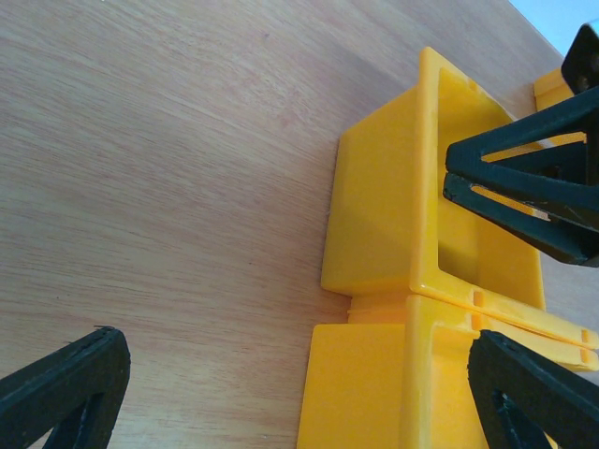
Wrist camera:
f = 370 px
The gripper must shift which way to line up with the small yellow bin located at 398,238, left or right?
Right.
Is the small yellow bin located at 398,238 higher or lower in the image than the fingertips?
Higher.
